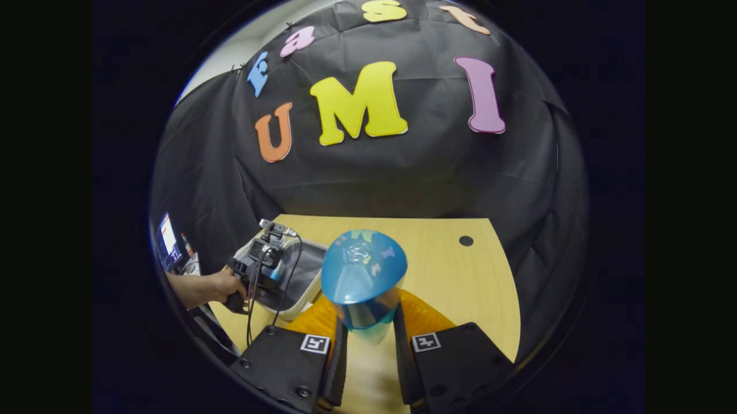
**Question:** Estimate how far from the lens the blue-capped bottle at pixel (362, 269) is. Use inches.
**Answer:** Somewhere near 3.0 in.

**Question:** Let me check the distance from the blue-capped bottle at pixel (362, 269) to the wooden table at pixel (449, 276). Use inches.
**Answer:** Approximately 19.7 in.

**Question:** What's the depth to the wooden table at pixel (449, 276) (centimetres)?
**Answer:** I'd estimate 48.8 cm.

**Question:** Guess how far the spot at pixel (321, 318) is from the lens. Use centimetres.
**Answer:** Roughly 9.8 cm from the viewpoint.

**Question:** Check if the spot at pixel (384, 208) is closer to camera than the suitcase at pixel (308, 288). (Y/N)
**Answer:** N.

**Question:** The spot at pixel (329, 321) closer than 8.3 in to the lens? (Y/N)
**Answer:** Y.

